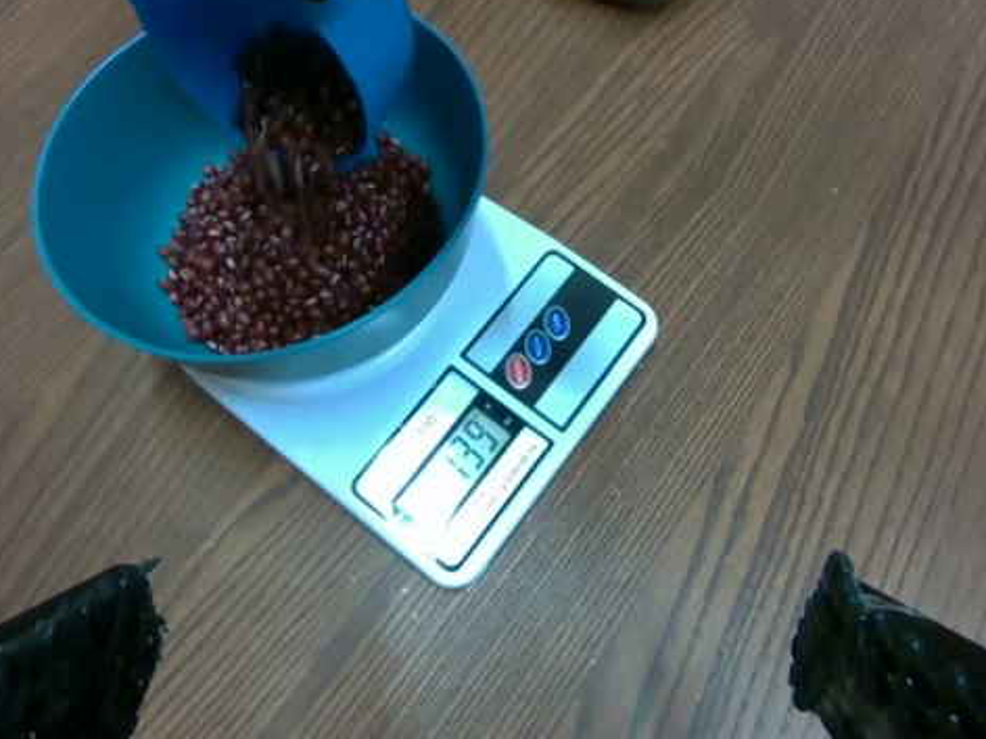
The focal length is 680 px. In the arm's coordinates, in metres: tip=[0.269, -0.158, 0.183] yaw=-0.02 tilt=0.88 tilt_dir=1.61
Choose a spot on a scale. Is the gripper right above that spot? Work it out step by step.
Scale: at (433, 435)
Spot straight below the gripper: (520, 645)
Gap right in the picture ≈ -0.035 m
Gap up in the picture ≈ 0.081 m
Picture right, in the arm's axes = (cos(yaw), sin(yaw)) = (cos(-0.02), sin(-0.02)) = (1.000, -0.020)
Picture up, in the arm's axes = (-sin(yaw), cos(yaw)) = (0.020, 1.000)
Move = gap right × picture right + gap up × picture up = -0.035 × (1.000, -0.020) + 0.081 × (0.020, 1.000) = (-0.033, 0.082) m
New position = tip + move = (0.269, -0.158) + (-0.033, 0.082) = (0.236, -0.076) m
Distance to move = √((-0.033)² + 0.082²) = 0.088 m
Lined up (within 0.02 m)? 0.088 ≥ 0.02, so no
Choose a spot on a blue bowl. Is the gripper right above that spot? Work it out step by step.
Blue bowl: at (136, 140)
Spot straight below the gripper: (520, 645)
Gap right in the picture ≈ -0.157 m
Gap up in the picture ≈ 0.192 m
Picture right, in the arm's axes = (cos(yaw), sin(yaw)) = (cos(-0.02), sin(-0.02)) = (1.000, -0.020)
Picture up, in the arm's axes = (-sin(yaw), cos(yaw)) = (0.020, 1.000)
Move = gap right × picture right + gap up × picture up = -0.157 × (1.000, -0.020) + 0.192 × (0.020, 1.000) = (-0.153, 0.195) m
New position = tip + move = (0.269, -0.158) + (-0.153, 0.195) = (0.116, 0.037) m
Distance to move = √((-0.153)² + 0.195²) = 0.248 m
Lined up (within 0.02 m)? 0.248 ≥ 0.02, so no
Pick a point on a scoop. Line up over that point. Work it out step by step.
Scoop: at (201, 21)
Spot straight below the gripper: (520, 645)
Gap right in the picture ≈ -0.100 m
Gap up in the picture ≈ 0.187 m
Picture right, in the arm's axes = (cos(yaw), sin(yaw)) = (cos(-0.02), sin(-0.02)) = (1.000, -0.020)
Picture up, in the arm's axes = (-sin(yaw), cos(yaw)) = (0.020, 1.000)
Move = gap right × picture right + gap up × picture up = -0.100 × (1.000, -0.020) + 0.187 × (0.020, 1.000) = (-0.096, 0.189) m
New position = tip + move = (0.269, -0.158) + (-0.096, 0.189) = (0.173, 0.031) m
Distance to move = √((-0.096)² + 0.189²) = 0.212 m
Lined up already (within 0.02 m)? 0.212 ≥ 0.02, so no
